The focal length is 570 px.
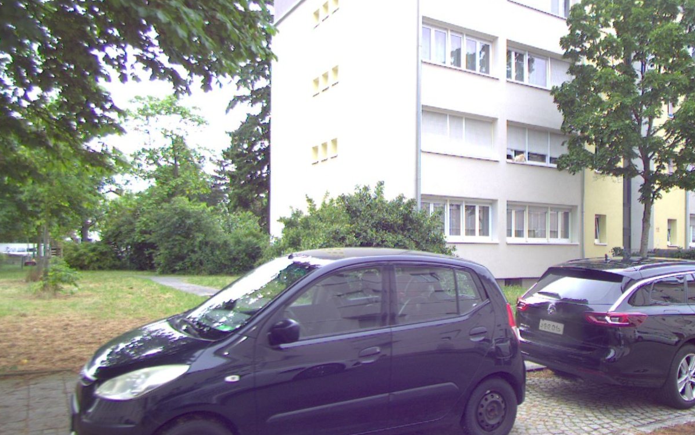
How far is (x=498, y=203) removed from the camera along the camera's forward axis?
19694mm

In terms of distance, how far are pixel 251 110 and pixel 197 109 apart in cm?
646

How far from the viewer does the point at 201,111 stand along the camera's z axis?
41178mm

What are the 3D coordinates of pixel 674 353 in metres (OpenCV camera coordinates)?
(3.41, 1.36, 5.62)

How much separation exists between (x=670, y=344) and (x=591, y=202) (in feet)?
58.5

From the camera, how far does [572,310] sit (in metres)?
5.78

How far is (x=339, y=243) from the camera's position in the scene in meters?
15.1

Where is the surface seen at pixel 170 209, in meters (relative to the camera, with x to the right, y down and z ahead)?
(-9.69, -0.37, 32.87)

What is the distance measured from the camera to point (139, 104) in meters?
41.1

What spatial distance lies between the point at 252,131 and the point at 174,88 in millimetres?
35839

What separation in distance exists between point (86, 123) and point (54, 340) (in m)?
4.11

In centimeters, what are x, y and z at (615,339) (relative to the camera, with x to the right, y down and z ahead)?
(263, 115, 534)

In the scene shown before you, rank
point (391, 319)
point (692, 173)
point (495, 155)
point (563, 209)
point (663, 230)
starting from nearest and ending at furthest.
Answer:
point (391, 319) → point (692, 173) → point (495, 155) → point (563, 209) → point (663, 230)

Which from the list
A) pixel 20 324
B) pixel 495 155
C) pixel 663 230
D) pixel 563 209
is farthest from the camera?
pixel 663 230

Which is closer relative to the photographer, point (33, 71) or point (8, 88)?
point (33, 71)

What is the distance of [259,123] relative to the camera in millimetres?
51887

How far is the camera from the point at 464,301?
4.73 metres

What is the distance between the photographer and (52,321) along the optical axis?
951cm

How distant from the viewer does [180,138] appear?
126 feet

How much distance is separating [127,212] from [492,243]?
27.6m

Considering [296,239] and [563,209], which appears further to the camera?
[563,209]

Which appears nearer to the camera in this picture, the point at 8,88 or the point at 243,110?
the point at 8,88

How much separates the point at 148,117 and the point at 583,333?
128ft
